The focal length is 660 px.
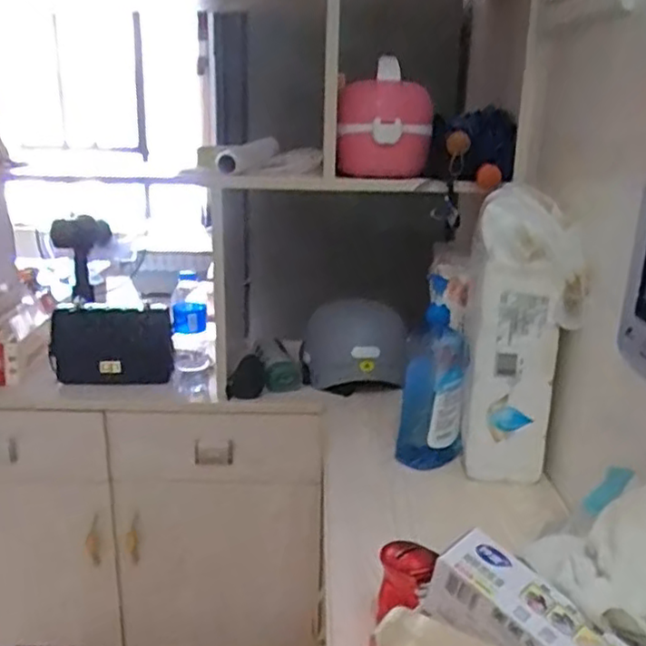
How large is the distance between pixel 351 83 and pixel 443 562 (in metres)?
0.785

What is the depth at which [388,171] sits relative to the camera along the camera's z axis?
1.175 meters

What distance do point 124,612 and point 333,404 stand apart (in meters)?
0.607

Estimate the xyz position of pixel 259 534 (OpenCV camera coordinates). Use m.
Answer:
(-0.122, 0.411, 1.282)

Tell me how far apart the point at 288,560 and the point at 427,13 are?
1016mm

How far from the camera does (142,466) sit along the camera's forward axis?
4.088ft

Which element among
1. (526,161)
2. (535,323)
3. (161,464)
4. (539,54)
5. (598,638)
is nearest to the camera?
(598,638)

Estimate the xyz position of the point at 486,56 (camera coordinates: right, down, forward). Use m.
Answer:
(0.343, -0.558, 1.387)

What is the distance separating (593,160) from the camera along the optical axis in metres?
0.863

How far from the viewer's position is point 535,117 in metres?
1.036

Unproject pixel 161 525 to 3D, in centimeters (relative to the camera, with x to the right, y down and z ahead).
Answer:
(-31.6, 39.5, 129.0)

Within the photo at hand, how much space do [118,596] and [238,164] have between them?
2.905 feet

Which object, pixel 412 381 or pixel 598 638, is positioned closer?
pixel 598 638

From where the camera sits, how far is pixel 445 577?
22.47 inches

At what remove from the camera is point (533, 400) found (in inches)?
35.75

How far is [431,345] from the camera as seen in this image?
96.9 cm

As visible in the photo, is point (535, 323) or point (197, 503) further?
point (197, 503)

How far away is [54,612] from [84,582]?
0.102 metres

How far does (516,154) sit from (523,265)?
12.23 inches

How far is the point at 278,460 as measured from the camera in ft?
4.098

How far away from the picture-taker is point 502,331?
2.898 feet

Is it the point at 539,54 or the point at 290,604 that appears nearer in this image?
the point at 539,54

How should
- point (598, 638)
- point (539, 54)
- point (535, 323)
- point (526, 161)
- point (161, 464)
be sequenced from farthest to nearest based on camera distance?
point (161, 464) → point (526, 161) → point (539, 54) → point (535, 323) → point (598, 638)
